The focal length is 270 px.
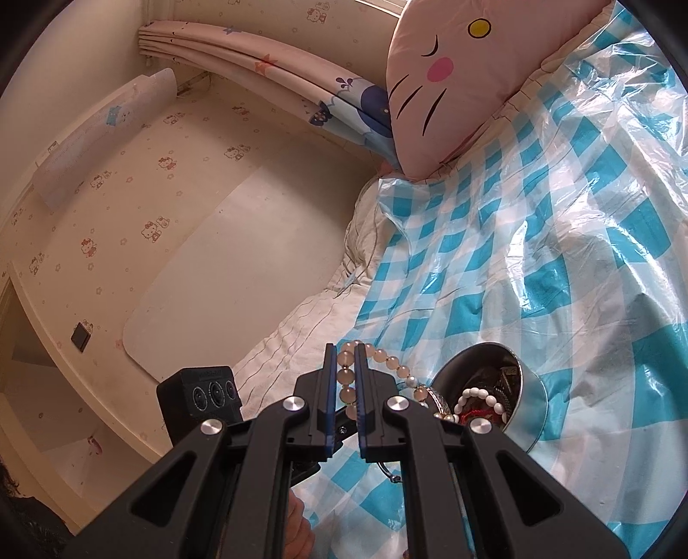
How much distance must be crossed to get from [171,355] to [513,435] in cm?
93.5

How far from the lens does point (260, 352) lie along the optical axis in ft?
2.196

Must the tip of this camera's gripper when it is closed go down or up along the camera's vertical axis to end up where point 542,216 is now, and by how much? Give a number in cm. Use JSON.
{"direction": "up", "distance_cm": 12.2}

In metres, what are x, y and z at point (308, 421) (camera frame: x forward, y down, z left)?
(0.074, 0.041, 0.011)

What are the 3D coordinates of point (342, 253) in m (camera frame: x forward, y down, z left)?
(1.058, -0.143, 0.013)

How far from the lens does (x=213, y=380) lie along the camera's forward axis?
0.181 m

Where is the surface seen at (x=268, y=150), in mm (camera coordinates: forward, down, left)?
(1119, -666, 371)

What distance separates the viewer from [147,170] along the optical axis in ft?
2.881

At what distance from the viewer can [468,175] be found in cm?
59.9

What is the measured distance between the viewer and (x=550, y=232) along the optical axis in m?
0.210

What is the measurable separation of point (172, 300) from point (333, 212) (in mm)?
741

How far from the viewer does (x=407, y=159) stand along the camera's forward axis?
0.807m

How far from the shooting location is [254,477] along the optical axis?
0.153 feet

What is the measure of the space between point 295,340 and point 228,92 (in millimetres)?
1486

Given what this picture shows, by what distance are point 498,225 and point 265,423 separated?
1.264 ft

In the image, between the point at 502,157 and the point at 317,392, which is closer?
the point at 317,392

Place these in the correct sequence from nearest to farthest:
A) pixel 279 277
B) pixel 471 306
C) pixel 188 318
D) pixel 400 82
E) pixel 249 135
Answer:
pixel 471 306
pixel 400 82
pixel 188 318
pixel 279 277
pixel 249 135

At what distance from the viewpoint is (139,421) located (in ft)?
2.023

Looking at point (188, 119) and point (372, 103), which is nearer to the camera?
point (372, 103)

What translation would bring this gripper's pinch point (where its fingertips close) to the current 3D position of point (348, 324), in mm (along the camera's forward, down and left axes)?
(471, 44, -6)

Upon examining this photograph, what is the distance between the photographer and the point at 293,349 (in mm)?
602

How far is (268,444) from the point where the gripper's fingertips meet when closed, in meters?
0.074

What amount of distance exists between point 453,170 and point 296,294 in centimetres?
67.8

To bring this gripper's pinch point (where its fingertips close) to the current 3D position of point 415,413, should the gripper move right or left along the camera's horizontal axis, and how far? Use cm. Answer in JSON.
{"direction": "right", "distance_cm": 2.0}

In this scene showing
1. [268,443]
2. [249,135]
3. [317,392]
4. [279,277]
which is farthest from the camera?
[249,135]

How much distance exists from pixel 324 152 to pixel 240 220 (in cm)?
57.5

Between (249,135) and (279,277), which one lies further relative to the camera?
(249,135)
